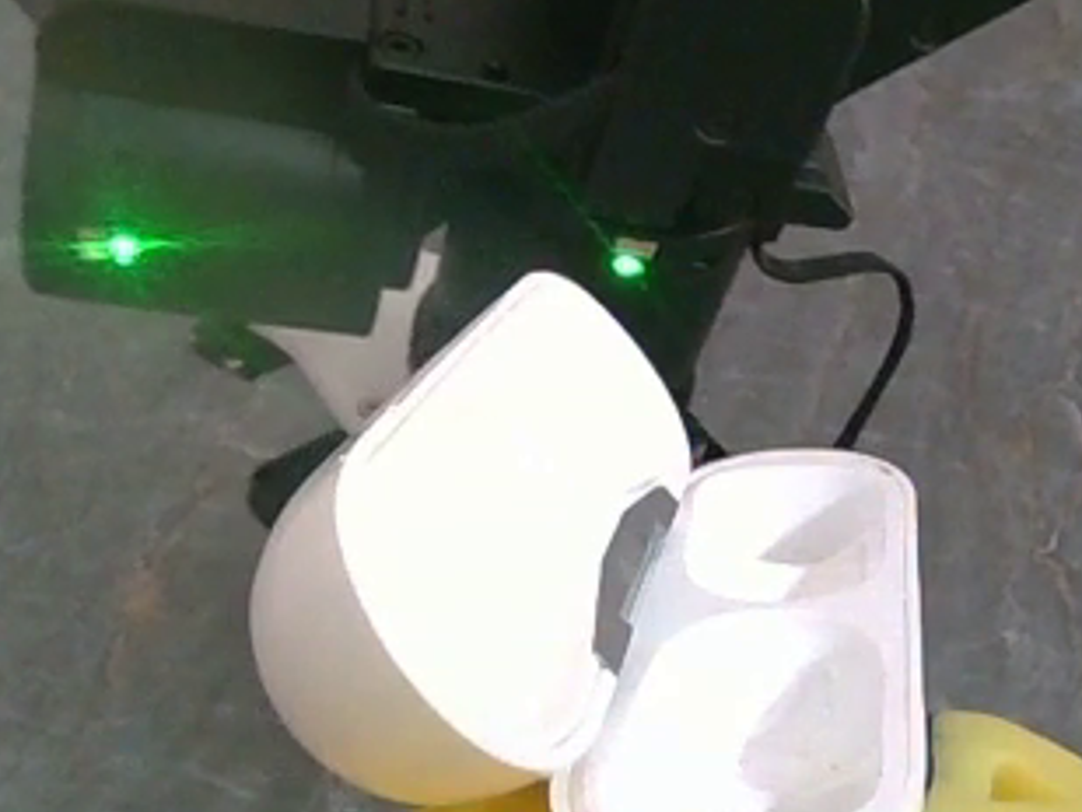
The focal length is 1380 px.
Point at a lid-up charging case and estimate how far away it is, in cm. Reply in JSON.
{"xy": [512, 530], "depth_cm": 8.4}
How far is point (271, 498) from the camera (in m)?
0.298
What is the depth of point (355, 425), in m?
0.314
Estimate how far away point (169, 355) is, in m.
0.469
